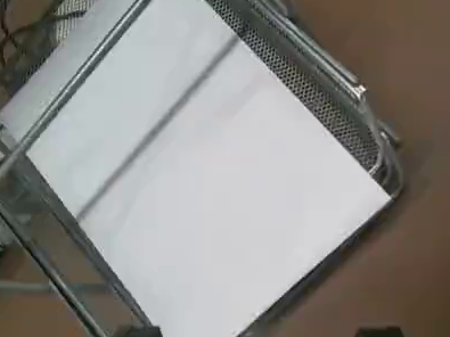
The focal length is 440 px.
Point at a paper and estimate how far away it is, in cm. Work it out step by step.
Position in the image: (211, 215)
Endpoints: (101, 253), (284, 86)
Apparent size = sqrt((284 - 101)^2 + (253 - 86)^2) = 248 px
Physical size ≈ 20.7 cm
Distance from the camera = focal length * physical size / apparent size = 440 * 20.7 / 248 = 36.7 cm
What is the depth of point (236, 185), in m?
0.344
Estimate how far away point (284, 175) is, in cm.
33.4
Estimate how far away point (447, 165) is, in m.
0.460
